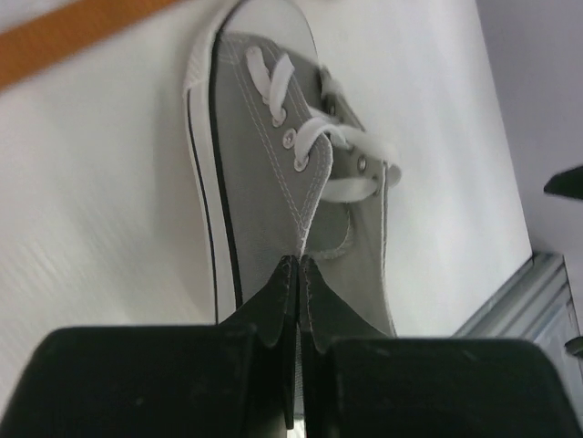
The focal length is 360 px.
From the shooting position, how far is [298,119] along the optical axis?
156mm

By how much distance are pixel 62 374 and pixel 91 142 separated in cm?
19.8

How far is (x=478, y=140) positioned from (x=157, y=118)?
1.084ft

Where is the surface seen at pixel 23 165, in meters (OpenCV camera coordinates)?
(-0.141, -0.028, 0.182)

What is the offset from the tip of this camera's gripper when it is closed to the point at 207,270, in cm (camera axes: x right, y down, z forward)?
(-6.0, 1.4, 8.6)

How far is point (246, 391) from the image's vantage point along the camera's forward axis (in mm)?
36

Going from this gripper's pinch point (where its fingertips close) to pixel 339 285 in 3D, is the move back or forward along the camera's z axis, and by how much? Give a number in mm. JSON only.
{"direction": "forward", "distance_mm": 27}

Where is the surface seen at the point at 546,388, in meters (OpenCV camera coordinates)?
(0.022, 0.015, 0.030)

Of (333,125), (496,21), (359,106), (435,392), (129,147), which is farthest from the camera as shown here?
(496,21)

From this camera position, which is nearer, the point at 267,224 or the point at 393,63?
the point at 267,224

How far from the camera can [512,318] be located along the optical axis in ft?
1.44

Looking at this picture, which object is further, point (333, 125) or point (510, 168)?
point (510, 168)

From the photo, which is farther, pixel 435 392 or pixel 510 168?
pixel 510 168

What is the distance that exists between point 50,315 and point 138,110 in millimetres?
124

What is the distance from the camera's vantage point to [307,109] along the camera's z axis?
0.15 m

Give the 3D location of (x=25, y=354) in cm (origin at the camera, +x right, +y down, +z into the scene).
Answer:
(-14.3, 7.1, 18.7)

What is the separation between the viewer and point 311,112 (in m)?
0.15

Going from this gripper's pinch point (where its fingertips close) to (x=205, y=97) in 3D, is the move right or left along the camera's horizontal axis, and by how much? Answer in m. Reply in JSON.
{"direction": "left", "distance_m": 0.051}

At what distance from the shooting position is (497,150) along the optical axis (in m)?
0.40

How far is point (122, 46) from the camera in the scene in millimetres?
202

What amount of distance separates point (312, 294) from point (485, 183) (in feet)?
1.19

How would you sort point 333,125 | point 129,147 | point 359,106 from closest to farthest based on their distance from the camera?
point 333,125, point 129,147, point 359,106

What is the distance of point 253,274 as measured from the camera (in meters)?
0.17

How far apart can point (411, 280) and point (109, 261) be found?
10.11 inches

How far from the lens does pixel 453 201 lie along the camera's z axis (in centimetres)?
36.5

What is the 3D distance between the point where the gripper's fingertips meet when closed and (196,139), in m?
0.10

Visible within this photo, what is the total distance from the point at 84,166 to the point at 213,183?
0.238 ft
